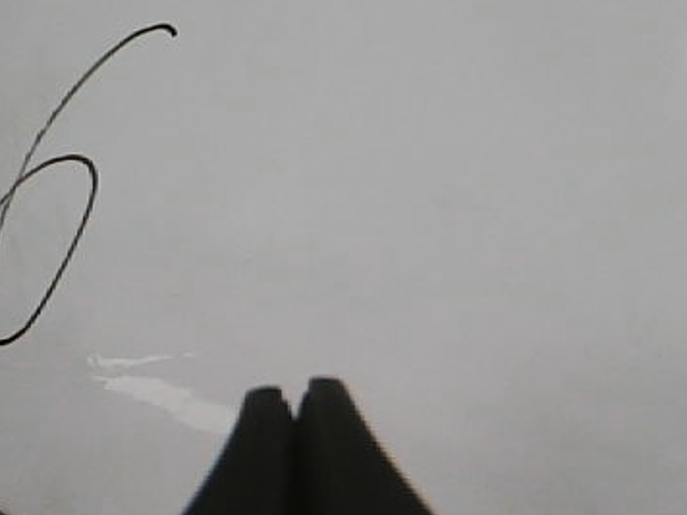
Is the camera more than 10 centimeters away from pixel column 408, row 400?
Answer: Yes
